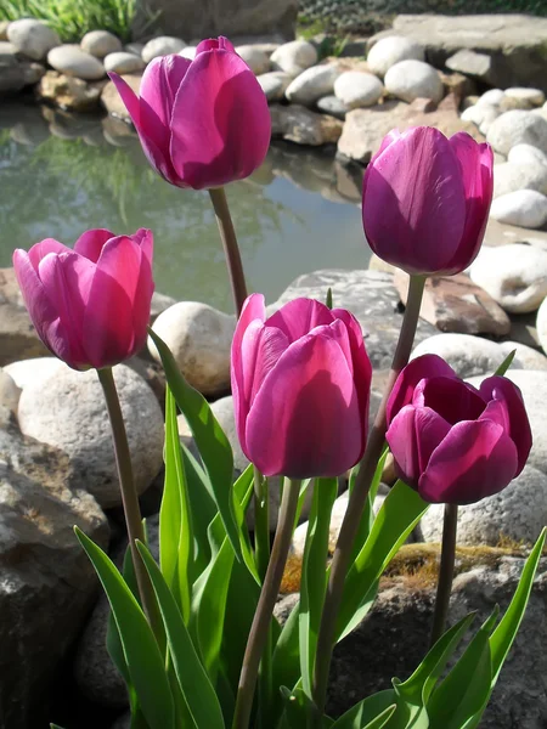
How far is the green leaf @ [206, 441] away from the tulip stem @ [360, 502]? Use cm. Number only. 7.9
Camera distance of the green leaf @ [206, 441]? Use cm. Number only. 54.1
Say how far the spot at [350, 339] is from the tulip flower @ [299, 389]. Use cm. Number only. 2.7
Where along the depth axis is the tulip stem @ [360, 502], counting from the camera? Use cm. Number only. 49.2
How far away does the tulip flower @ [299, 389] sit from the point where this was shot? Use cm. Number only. 44.7
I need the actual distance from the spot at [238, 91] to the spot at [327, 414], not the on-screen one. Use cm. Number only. 13.2
